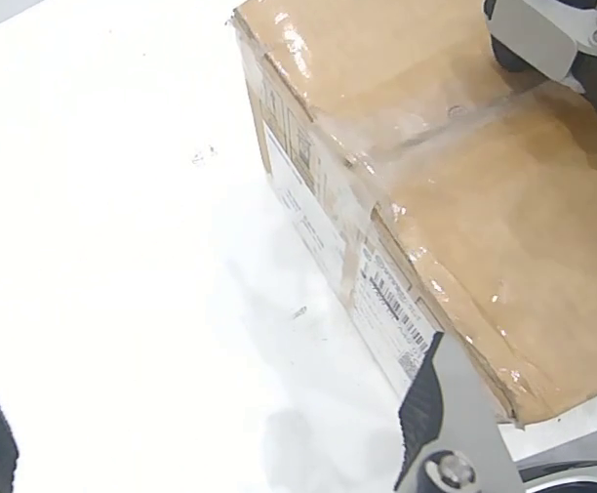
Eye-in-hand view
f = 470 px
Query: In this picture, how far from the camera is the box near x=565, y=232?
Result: Approximately 20.2 centimetres.
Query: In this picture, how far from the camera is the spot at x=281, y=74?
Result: Approximately 24.2 centimetres.
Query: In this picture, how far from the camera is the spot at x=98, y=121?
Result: Approximately 43.9 centimetres.
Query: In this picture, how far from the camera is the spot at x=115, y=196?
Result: Approximately 40.7 centimetres.
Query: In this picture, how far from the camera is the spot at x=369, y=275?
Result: Approximately 25.5 centimetres.
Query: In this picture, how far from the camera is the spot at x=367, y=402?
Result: Approximately 33.7 centimetres.
